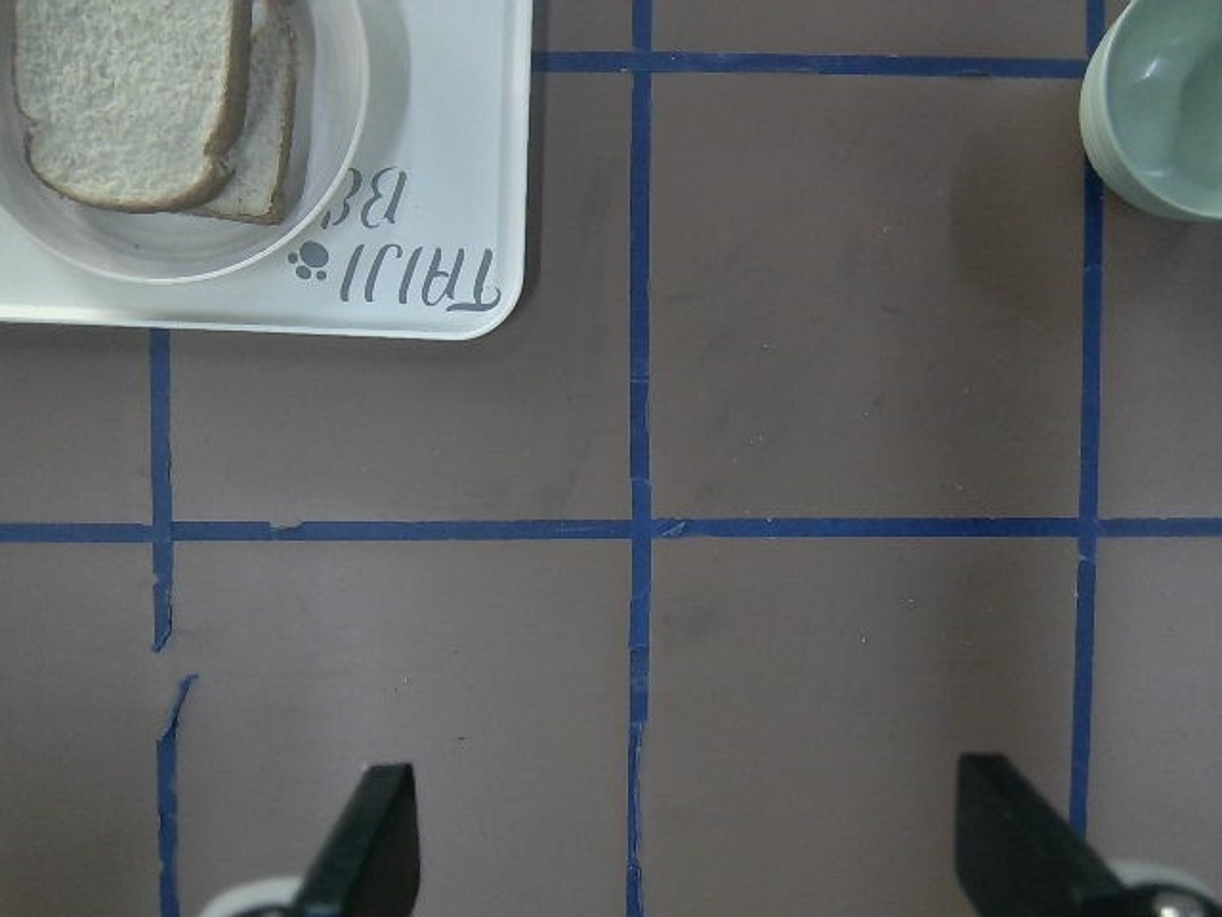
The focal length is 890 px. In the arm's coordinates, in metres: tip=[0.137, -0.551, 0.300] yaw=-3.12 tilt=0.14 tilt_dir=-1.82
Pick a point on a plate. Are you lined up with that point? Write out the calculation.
Plate: at (121, 247)
Spot straight below the gripper: (619, 581)
Gap right in the picture ≈ -0.250 m
Gap up in the picture ≈ 0.175 m
Picture right, in the arm's axes = (cos(yaw), sin(yaw)) = (cos(-3.12), sin(-3.12)) = (-1.000, -0.022)
Picture up, in the arm's axes = (-sin(yaw), cos(yaw)) = (0.022, -1.000)
Move = gap right × picture right + gap up × picture up = -0.250 × (-1.000, -0.022) + 0.175 × (0.022, -1.000) = (0.254, -0.169) m
Goal = tip + move = (0.137, -0.551) + (0.254, -0.169) = (0.391, -0.720) m
Distance to move = √(0.254² + (-0.169)²) = 0.305 m
Lined up (within 0.02 m)? 0.305 ≥ 0.02, so no
